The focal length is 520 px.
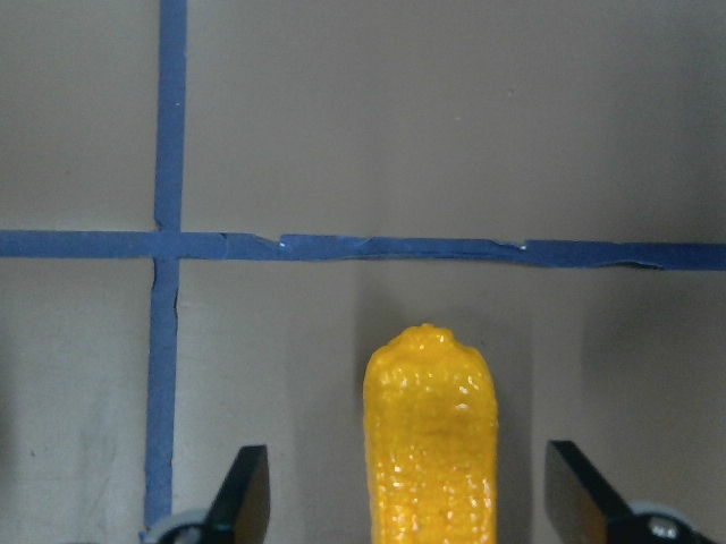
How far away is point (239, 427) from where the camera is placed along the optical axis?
190mm

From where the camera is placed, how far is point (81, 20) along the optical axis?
0.192 meters

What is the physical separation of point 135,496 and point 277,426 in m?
0.058

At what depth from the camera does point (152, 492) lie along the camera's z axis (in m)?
0.190

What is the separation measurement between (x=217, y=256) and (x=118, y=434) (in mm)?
74

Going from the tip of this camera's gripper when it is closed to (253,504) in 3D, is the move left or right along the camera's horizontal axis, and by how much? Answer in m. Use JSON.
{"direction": "left", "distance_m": 0.038}

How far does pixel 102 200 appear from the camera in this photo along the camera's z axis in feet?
0.627

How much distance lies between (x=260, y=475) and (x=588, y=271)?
0.132 m

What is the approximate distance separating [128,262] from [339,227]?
0.256 ft

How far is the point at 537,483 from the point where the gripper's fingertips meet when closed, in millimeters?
60

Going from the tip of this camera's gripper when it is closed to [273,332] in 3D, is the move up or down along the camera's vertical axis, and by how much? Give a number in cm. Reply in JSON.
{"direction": "up", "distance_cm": 3.7}

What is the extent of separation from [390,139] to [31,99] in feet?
0.436

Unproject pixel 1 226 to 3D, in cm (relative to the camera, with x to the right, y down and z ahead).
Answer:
(-13.5, -1.6, 19.1)

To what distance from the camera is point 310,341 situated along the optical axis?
0.190 m

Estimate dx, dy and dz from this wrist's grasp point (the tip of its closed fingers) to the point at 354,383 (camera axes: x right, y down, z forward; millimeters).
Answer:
(-16, -18, 31)

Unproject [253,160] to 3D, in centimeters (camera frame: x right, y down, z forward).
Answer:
(-4.2, -3.9, 19.1)

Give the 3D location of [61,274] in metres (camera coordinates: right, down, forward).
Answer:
(-0.113, 0.002, 0.191)

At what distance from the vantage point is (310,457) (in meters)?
0.190

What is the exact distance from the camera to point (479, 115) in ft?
0.625

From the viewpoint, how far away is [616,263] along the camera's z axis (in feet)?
0.623

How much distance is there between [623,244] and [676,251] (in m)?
0.020

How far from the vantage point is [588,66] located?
19.0 cm
